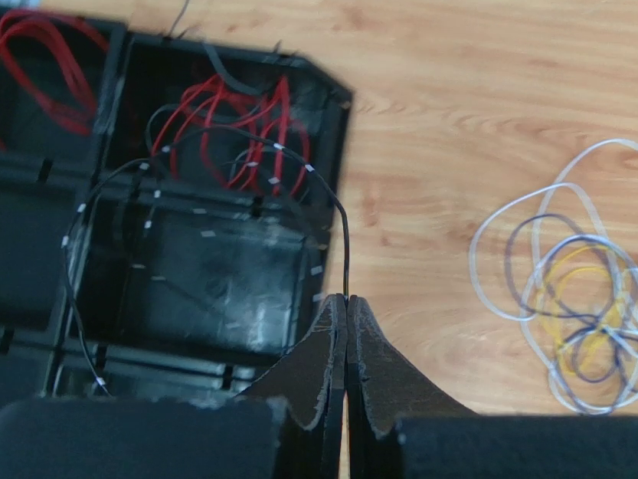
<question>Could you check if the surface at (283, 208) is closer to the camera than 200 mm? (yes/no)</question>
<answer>no</answer>
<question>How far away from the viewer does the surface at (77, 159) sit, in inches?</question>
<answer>17.7</answer>
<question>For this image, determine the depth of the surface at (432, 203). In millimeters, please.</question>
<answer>441</answer>
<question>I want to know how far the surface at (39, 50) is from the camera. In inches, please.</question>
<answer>17.3</answer>
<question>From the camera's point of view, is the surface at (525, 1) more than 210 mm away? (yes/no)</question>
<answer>yes</answer>
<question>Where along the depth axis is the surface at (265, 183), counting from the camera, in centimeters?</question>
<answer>44.3</answer>
